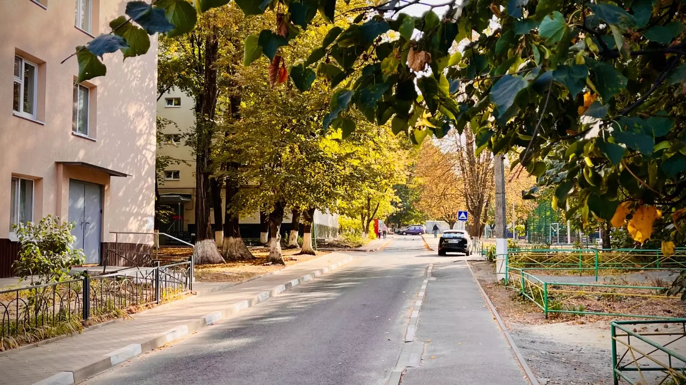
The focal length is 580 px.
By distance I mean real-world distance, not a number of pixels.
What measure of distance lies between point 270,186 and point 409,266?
756 centimetres

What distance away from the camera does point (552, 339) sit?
9305mm

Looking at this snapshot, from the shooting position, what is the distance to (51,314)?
9.34 meters

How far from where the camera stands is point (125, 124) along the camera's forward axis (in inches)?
744

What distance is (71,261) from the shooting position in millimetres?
10133

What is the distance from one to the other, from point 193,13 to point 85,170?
16.1m

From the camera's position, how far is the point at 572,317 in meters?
11.1

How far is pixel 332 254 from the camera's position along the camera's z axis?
35812mm

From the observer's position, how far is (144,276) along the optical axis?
12.9 metres

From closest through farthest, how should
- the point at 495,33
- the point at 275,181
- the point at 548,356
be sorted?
the point at 495,33, the point at 548,356, the point at 275,181

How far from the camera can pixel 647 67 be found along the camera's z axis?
3518mm

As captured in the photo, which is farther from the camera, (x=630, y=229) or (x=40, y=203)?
(x=40, y=203)

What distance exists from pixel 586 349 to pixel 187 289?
10147 mm

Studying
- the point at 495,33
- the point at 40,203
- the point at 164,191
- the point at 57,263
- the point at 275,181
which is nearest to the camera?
the point at 495,33

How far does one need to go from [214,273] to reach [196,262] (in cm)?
386

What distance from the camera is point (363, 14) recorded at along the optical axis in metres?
3.46

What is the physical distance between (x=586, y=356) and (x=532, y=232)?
156 ft

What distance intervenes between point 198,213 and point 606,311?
55.2ft

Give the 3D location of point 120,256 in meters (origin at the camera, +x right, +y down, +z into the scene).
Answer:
(-7.07, 2.05, 18.27)

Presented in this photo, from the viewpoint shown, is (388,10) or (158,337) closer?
(388,10)

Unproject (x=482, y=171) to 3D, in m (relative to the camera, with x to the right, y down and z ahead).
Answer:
(8.64, -1.27, 35.59)

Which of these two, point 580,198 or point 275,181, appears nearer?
point 580,198

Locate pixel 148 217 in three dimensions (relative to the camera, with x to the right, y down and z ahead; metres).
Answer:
(-6.94, 0.88, 20.59)
